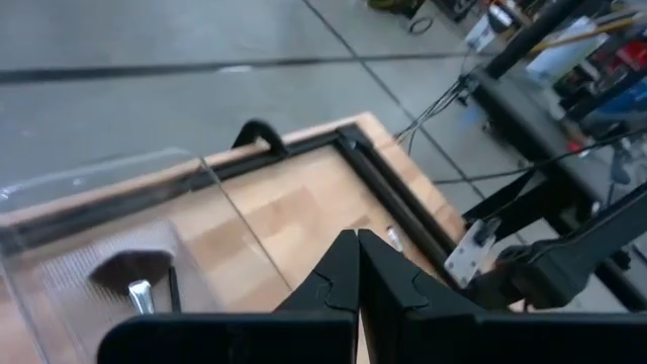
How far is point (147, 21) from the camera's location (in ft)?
6.120

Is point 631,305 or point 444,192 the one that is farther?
point 444,192

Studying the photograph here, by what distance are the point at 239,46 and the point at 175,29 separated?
402 mm

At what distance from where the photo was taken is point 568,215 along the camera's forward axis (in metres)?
0.822

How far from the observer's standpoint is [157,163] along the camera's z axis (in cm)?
31.6

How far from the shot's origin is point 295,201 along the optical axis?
47.9 cm

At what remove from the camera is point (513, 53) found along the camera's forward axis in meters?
0.879

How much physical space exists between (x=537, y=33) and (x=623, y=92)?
11.58 inches

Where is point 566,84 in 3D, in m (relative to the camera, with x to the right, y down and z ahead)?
(0.761, -0.320, 1.026)

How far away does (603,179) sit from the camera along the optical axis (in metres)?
0.827

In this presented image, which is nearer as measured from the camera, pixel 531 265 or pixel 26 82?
pixel 531 265

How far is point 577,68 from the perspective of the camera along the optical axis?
39.10 inches

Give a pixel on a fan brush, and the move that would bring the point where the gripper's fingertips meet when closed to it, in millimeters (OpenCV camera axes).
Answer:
[135, 277], offset (-189, 67, 195)

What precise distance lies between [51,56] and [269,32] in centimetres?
145.3

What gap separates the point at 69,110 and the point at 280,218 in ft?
4.466

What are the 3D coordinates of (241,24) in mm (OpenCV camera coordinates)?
(-617, -1161, 2354)

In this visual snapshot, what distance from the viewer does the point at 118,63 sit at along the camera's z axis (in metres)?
1.592

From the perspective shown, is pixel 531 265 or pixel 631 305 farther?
pixel 631 305
